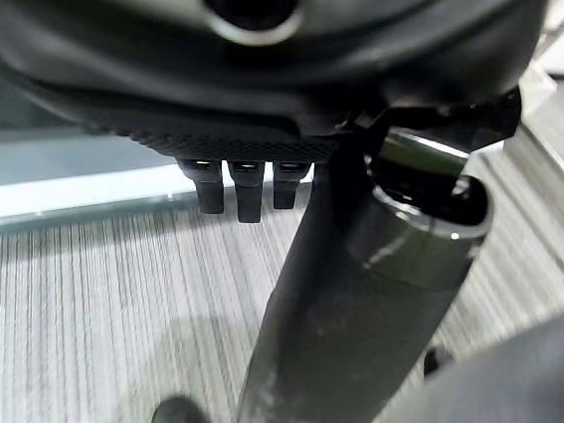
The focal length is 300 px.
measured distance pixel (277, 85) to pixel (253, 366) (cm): 10
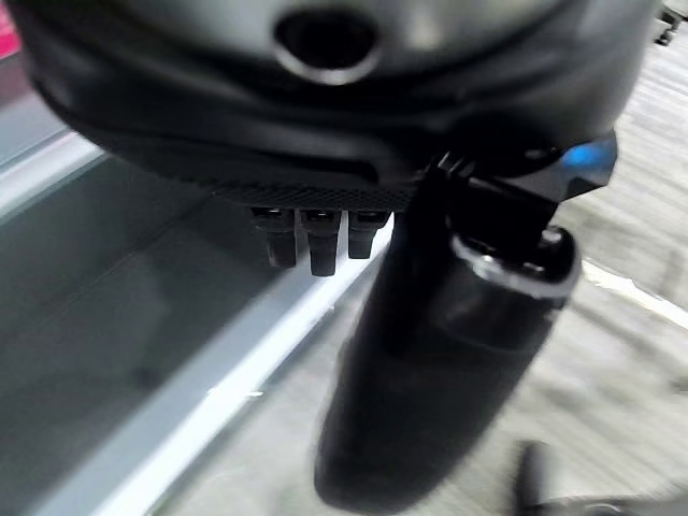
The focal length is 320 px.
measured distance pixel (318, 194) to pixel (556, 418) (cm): 70
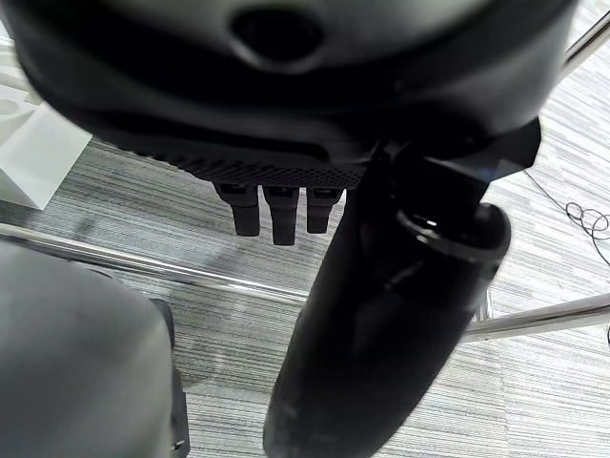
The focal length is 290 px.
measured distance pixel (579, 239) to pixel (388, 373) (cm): 126
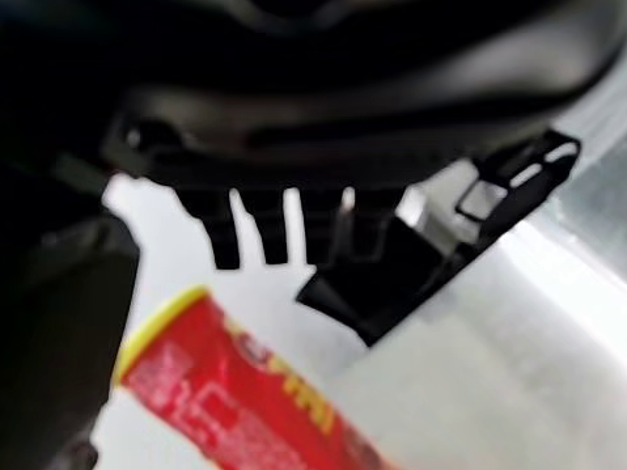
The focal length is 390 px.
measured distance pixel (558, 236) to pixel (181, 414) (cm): 37
